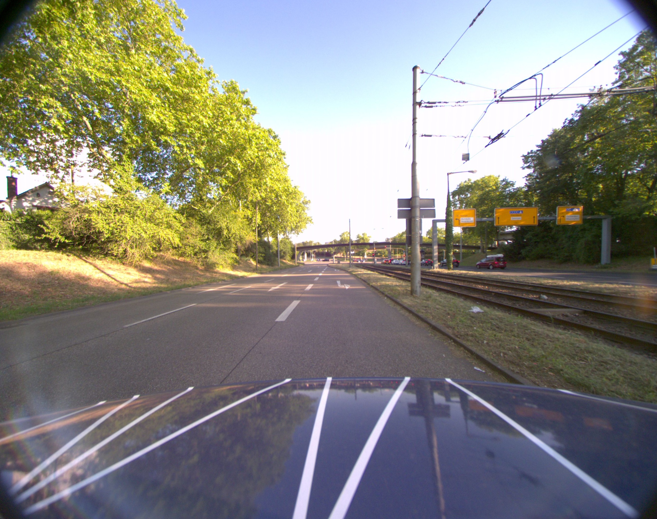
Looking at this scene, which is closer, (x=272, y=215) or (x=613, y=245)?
(x=613, y=245)

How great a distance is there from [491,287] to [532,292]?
1.66 metres

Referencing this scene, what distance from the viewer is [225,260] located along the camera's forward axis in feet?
89.9

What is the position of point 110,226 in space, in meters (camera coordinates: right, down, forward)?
(-12.50, -2.02, 13.16)

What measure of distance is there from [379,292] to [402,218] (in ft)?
11.8

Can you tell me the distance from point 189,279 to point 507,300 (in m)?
19.8

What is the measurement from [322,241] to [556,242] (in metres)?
55.0

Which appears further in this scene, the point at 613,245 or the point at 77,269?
the point at 613,245

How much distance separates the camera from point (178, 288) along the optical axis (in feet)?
46.0

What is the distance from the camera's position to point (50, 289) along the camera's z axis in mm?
10263

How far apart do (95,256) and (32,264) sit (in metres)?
3.76

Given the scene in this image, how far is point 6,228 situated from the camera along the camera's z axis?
47.5ft

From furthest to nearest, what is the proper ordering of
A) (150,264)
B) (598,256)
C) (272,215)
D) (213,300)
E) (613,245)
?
(272,215), (598,256), (613,245), (150,264), (213,300)

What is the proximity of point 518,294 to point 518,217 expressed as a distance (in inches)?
815

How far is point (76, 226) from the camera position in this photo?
1314cm

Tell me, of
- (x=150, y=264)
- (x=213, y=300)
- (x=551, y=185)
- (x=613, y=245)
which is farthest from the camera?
(x=551, y=185)

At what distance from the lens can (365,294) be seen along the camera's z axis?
1059cm

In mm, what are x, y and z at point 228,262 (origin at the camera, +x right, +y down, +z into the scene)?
(-12157, 98, 27762)

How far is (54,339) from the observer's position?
5.42 m

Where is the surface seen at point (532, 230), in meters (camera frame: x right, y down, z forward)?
(32.92, -5.04, 37.44)

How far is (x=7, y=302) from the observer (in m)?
8.36

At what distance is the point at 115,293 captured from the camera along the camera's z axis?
11.7 m

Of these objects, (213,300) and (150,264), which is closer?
(213,300)
